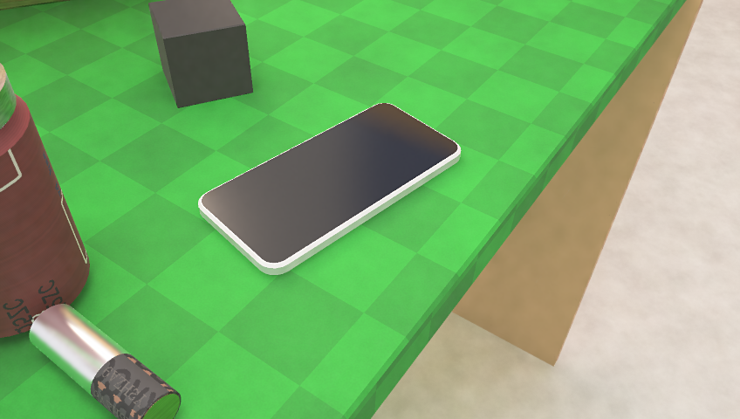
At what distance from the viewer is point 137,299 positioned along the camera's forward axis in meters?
0.299

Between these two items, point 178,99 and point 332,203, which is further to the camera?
point 178,99

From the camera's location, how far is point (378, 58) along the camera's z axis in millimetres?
468

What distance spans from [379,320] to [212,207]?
0.110 meters

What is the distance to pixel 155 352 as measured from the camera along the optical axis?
0.278 m

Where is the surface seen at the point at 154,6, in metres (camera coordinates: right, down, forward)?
(-0.139, -0.130, 0.408)

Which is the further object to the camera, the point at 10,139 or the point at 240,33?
the point at 240,33

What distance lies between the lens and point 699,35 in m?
1.985

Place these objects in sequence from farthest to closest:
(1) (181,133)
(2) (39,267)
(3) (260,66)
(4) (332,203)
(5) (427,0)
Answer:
1. (5) (427,0)
2. (3) (260,66)
3. (1) (181,133)
4. (4) (332,203)
5. (2) (39,267)

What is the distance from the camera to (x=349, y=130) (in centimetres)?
38.8

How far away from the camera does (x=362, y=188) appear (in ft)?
1.145

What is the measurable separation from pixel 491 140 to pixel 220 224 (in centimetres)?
17.6

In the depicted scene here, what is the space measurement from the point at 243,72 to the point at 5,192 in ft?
0.671

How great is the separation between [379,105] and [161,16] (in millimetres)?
148

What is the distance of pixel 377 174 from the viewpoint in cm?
35.8

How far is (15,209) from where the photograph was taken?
0.244 metres

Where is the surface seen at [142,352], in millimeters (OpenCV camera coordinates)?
(-99, 62, 278)
